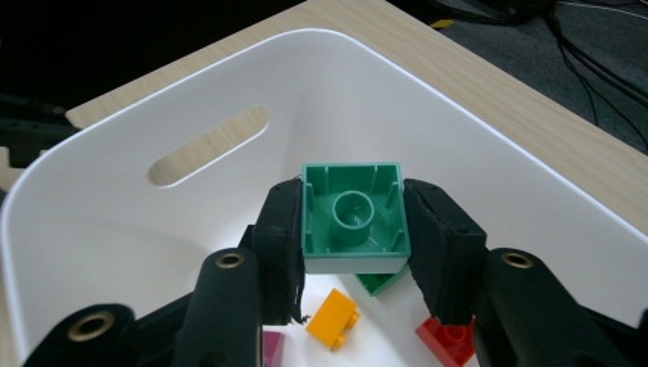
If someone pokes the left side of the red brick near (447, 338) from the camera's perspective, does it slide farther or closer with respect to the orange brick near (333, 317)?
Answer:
farther
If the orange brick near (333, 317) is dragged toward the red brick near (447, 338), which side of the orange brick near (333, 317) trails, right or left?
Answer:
left
